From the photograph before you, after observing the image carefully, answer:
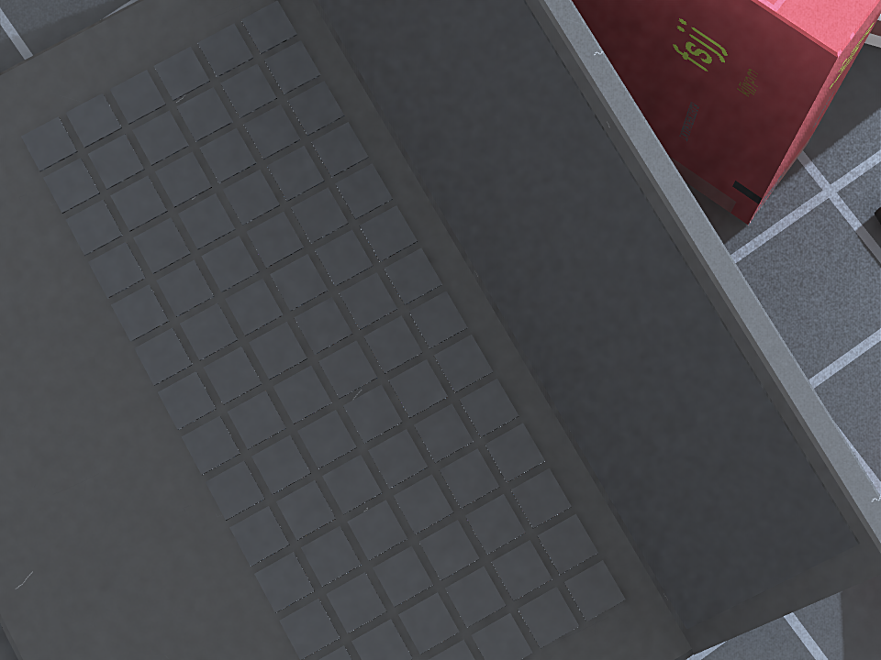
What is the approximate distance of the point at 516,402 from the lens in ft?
2.05

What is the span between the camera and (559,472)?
0.62 m

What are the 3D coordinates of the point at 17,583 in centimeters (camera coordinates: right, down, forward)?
(-15.2, 9.1, 61.6)

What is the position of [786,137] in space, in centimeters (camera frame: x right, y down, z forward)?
(11.2, -6.2, 55.5)

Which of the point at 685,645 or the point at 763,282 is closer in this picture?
the point at 685,645

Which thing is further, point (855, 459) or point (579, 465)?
point (579, 465)

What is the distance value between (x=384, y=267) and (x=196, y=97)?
99mm

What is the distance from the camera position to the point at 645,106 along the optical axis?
2.011ft

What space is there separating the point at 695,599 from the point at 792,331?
122 mm

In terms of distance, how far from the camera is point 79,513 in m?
0.62

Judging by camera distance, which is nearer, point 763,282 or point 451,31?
point 451,31

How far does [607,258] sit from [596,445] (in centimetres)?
11.3

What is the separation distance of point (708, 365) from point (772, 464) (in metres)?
0.03

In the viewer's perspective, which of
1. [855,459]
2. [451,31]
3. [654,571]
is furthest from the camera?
[654,571]

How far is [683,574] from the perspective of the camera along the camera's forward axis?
572 mm

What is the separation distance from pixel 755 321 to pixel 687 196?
1.45 inches

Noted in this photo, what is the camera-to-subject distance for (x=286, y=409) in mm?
626

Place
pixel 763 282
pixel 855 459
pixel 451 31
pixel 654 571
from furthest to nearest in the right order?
pixel 763 282, pixel 654 571, pixel 451 31, pixel 855 459

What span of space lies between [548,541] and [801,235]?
0.15 metres

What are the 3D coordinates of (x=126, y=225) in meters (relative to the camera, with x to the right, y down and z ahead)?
(-0.118, -0.039, 0.644)

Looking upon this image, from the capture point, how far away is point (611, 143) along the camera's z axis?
0.45 meters

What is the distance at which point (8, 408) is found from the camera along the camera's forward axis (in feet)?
2.07

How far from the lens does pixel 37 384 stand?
0.63 metres
